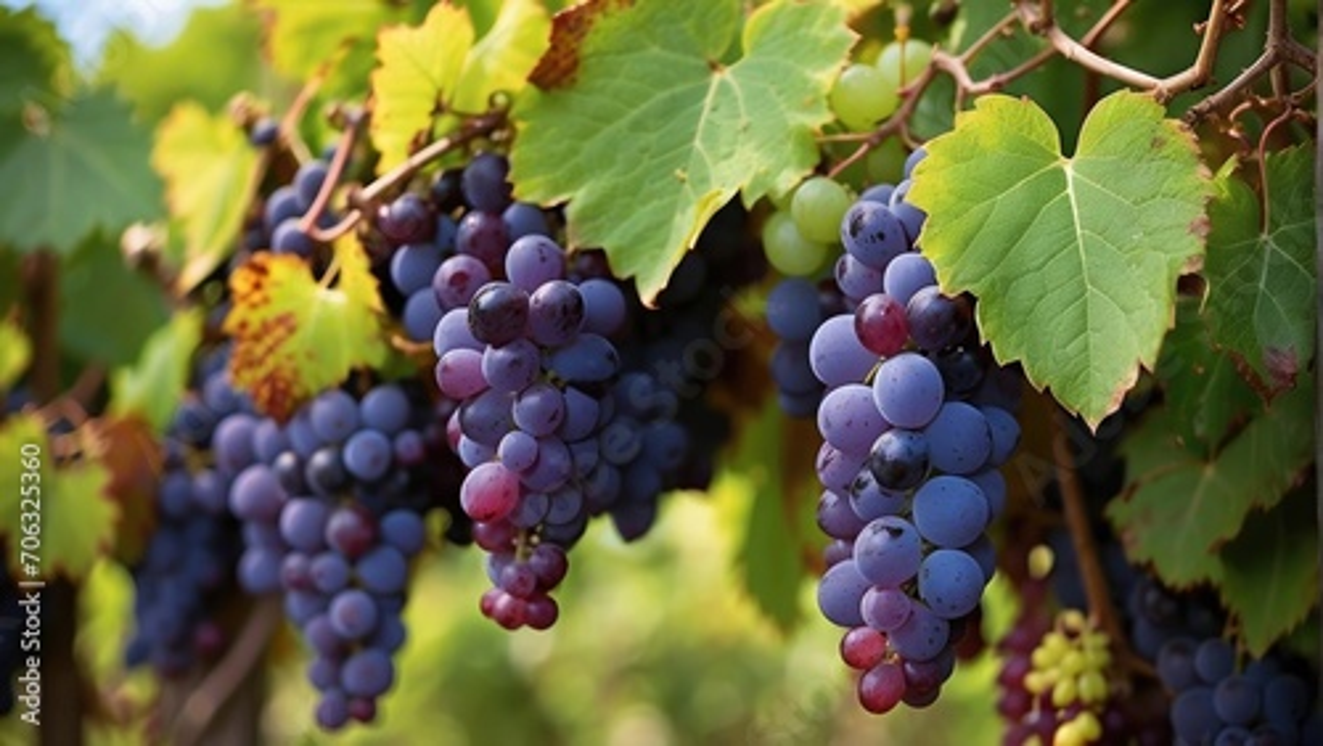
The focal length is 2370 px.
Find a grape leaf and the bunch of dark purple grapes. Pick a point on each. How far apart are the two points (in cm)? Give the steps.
Grape leaf: pixel (1067, 236), depth ≈ 68.6 cm
Bunch of dark purple grapes: pixel (906, 453), depth ≈ 68.5 cm
Difference across the image ≈ 7.8 cm
Depth difference = 68.6 − 68.5 = 0.1 cm
Total distance = √(difference across the image² + depth difference²) = √(7.8² + 0.1²) = 7.8 cm
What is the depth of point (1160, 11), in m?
0.85
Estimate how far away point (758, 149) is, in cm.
75.9
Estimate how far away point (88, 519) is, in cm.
99.1
